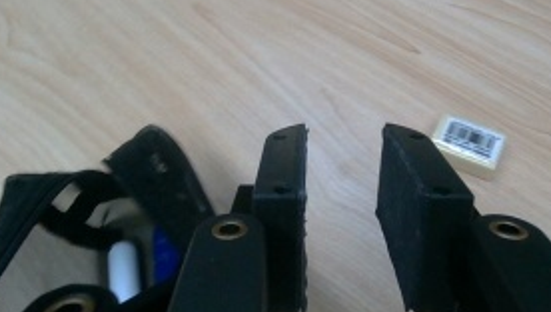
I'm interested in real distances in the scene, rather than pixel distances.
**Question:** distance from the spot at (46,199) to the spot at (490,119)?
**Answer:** 20.6 centimeters

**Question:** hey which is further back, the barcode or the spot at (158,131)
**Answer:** the barcode

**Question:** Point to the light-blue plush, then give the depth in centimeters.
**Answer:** I don't see the light-blue plush anywhere in the frame.

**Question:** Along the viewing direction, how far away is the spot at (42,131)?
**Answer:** 25.8 centimeters

